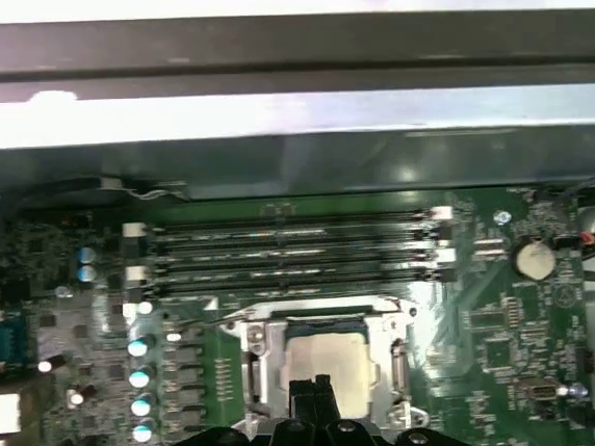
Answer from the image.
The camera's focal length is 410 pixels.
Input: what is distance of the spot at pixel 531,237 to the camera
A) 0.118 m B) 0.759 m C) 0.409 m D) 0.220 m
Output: D
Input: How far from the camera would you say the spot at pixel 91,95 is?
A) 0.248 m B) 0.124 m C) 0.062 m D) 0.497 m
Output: C
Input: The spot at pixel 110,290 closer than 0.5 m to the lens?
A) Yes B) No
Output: A
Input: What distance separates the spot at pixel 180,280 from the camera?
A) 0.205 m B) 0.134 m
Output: A
